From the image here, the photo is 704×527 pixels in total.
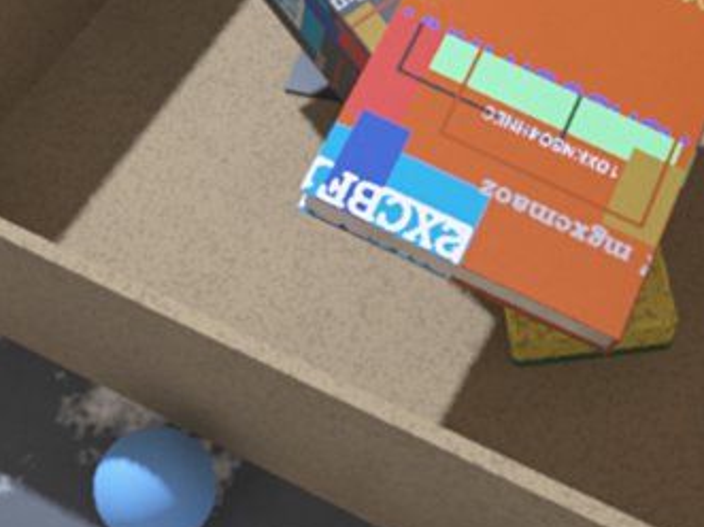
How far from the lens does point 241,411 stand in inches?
17.03

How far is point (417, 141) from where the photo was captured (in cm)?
42.9

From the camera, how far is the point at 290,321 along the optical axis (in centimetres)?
51.5

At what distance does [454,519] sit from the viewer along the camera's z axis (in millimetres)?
406

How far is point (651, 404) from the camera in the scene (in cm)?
47.8

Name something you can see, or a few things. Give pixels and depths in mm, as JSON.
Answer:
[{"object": "book", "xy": [541, 90], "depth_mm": 441}, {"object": "ball", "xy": [156, 487], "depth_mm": 438}]

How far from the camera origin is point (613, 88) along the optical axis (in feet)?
1.457

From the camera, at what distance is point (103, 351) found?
46.4 cm

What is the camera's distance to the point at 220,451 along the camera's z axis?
1.609ft
